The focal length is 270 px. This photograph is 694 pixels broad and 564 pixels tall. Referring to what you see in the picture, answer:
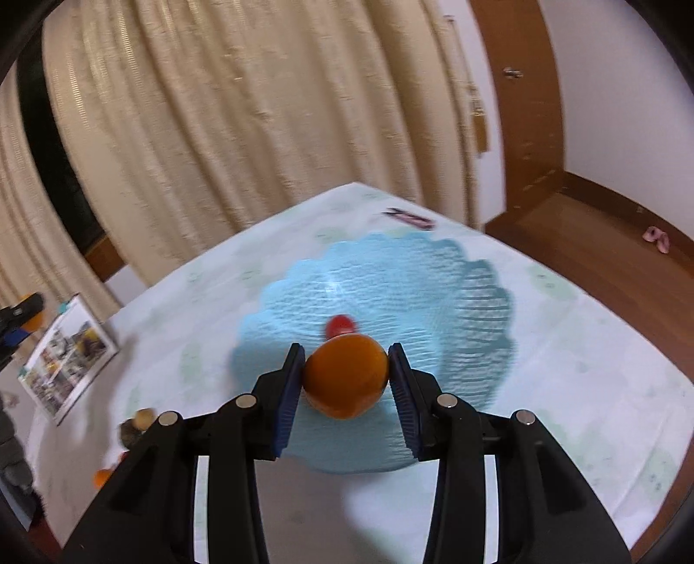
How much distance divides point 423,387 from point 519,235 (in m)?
1.704

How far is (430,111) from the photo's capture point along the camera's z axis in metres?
0.682

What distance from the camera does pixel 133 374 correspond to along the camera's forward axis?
0.995ft

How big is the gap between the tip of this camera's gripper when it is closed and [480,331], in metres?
0.110

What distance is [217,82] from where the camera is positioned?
493 millimetres

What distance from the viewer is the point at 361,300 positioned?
0.877 feet

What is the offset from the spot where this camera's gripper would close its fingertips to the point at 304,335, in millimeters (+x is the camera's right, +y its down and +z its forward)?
(-39, 12, 120)

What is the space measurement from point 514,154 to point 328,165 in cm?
115.4

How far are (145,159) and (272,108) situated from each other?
0.325m

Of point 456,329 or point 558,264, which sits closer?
point 456,329

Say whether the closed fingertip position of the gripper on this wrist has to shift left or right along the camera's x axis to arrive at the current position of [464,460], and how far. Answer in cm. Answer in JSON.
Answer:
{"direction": "right", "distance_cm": 2.8}

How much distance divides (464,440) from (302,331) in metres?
0.207

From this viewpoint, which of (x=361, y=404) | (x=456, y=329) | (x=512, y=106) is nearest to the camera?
(x=361, y=404)

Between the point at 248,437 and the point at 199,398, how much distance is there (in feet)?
0.772

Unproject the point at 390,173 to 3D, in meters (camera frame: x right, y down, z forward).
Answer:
(0.152, -0.362, 0.811)

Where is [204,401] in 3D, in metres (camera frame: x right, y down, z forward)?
(-0.147, 0.125, 0.236)

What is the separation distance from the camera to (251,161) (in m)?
0.660

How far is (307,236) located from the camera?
429 millimetres

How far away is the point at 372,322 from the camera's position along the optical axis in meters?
0.250

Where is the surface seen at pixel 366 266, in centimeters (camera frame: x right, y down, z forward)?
(2.3, -1.8, 26.9)

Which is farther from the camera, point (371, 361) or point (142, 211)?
point (142, 211)

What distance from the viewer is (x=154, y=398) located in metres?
0.256

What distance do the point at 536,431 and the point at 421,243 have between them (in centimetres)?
20.5

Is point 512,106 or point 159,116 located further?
point 512,106

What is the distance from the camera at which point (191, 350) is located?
0.304 meters

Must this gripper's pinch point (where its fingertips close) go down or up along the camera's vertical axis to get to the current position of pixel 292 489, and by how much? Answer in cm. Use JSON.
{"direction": "down", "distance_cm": 11.5}

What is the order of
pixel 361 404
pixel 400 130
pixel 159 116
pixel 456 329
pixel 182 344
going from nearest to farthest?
pixel 361 404 < pixel 456 329 < pixel 182 344 < pixel 159 116 < pixel 400 130
